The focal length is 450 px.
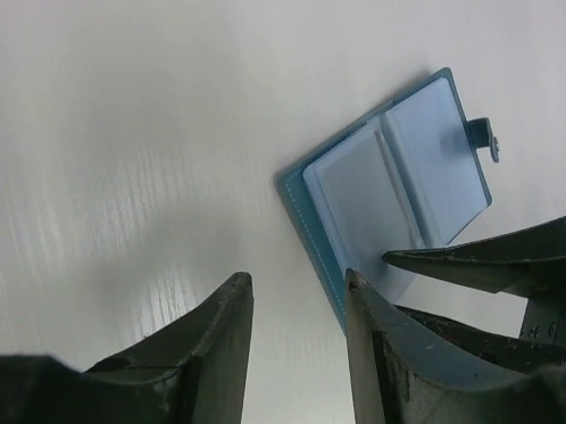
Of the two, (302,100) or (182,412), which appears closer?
(182,412)

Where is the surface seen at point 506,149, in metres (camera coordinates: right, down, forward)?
(0.185, -0.052, 0.362)

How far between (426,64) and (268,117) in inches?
5.56

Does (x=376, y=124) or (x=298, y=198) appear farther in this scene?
(x=376, y=124)

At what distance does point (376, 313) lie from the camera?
0.336 ft

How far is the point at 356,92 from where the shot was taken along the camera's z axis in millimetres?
254

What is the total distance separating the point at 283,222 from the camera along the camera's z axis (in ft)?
0.717

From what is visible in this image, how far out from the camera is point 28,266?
0.153 metres

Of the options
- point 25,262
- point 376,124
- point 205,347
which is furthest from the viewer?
point 376,124

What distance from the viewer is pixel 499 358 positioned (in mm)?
171

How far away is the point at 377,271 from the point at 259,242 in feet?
0.259

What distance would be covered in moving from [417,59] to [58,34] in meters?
0.215

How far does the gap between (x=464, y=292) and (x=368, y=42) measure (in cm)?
18.8

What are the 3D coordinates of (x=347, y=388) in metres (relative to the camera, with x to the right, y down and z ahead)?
(0.036, 0.099, 0.245)

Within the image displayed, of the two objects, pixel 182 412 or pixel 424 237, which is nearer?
pixel 182 412

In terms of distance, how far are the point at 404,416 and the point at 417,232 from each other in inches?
8.80

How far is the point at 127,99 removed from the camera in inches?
6.92

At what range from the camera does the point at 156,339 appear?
3.50 inches

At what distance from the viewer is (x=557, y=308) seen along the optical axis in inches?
7.59

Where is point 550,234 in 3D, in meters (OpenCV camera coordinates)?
(0.110, 0.009, 0.178)

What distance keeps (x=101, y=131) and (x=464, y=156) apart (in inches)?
9.49

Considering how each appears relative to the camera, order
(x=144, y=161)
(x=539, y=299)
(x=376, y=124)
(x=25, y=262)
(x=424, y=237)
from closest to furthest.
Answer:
(x=25, y=262) → (x=144, y=161) → (x=539, y=299) → (x=376, y=124) → (x=424, y=237)

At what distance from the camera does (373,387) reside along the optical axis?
85mm
